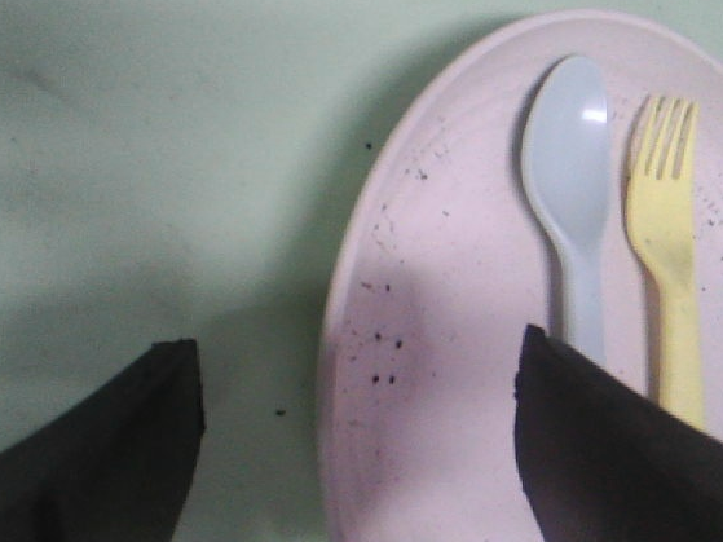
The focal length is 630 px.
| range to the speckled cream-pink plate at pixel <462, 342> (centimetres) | 16.5 |
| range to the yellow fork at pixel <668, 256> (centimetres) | 19.7 |
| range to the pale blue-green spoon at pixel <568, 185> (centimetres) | 17.8 |
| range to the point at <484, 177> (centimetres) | 17.2 |
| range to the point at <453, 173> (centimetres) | 16.6 |
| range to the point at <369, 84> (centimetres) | 16.0 |
